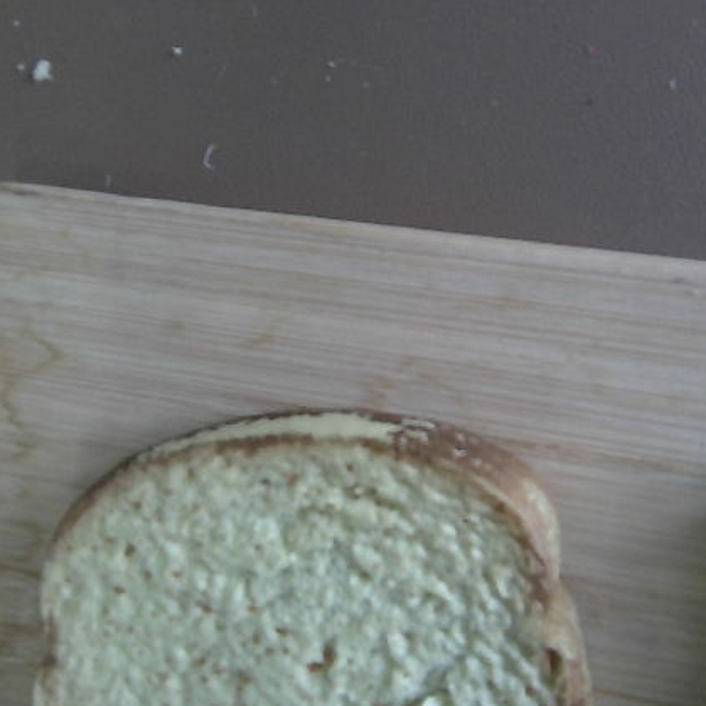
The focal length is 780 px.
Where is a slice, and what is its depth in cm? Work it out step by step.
Position in the image: (300, 602)
Endpoints: (41, 588), (566, 588)
Apparent span = 566 − 41 = 525 px
Actual span ≈ 10.5 cm
Depth = focal length × actual span ÷ apparent span = 780 × 10.5 ÷ 525 = 15.6 cm
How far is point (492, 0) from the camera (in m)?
0.153
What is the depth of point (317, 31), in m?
0.160
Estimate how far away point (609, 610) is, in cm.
14.8
